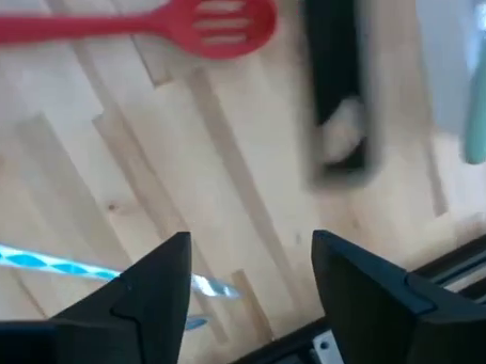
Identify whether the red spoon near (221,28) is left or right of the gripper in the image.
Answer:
Easy: left.
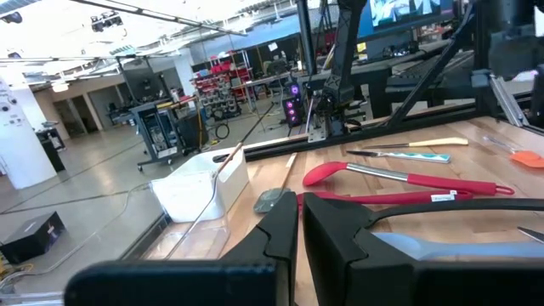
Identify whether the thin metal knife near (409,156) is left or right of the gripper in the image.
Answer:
Easy: right.
